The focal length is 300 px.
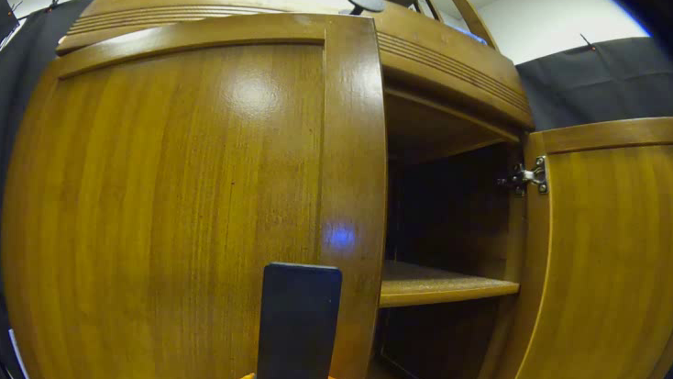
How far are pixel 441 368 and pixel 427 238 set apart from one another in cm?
27.6

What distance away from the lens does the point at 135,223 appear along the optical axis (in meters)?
0.138

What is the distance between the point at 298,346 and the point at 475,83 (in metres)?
0.345

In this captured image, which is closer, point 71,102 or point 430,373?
point 71,102

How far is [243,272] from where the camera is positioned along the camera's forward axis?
0.142 meters

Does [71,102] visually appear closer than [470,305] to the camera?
Yes

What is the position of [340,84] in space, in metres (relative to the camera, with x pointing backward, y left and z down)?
(-0.166, -0.005, -0.071)

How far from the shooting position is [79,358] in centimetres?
10.8

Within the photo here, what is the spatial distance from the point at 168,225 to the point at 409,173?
1.774 ft

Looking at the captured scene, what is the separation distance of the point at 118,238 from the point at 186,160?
67 millimetres

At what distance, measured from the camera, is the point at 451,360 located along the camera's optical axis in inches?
15.38

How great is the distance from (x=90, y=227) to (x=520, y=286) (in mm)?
449

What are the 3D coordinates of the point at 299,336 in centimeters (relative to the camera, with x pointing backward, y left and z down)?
(-10.7, 1.4, 6.9)

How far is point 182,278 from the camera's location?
13.6cm

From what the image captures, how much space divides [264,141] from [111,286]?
13.5cm

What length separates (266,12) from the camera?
0.580 ft

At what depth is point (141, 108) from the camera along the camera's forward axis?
0.491 feet

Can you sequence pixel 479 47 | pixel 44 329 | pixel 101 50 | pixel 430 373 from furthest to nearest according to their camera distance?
pixel 430 373 → pixel 479 47 → pixel 101 50 → pixel 44 329

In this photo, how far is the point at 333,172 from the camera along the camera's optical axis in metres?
0.157

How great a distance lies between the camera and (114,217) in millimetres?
135

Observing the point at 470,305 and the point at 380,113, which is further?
the point at 470,305

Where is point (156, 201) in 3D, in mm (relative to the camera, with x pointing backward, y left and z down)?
(-142, 100, 5)

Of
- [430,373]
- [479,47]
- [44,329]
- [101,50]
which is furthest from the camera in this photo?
[430,373]
